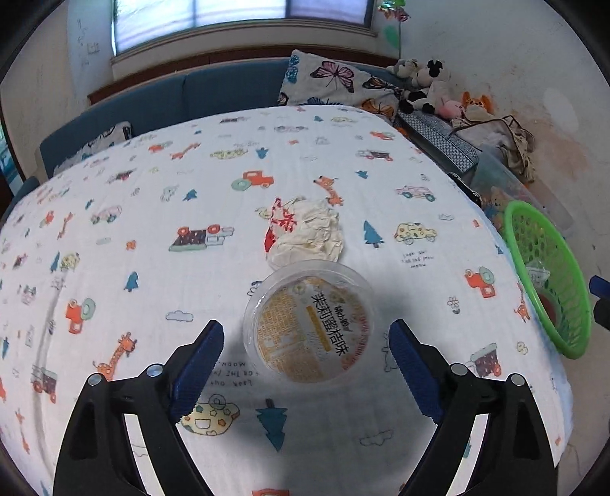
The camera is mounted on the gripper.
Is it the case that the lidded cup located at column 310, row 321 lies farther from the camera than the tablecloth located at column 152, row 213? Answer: no
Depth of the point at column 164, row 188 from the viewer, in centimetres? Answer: 22.8 cm
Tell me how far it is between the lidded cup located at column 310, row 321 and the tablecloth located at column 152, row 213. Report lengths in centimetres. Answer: 20.2 cm
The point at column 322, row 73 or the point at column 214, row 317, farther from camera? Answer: the point at column 322, row 73
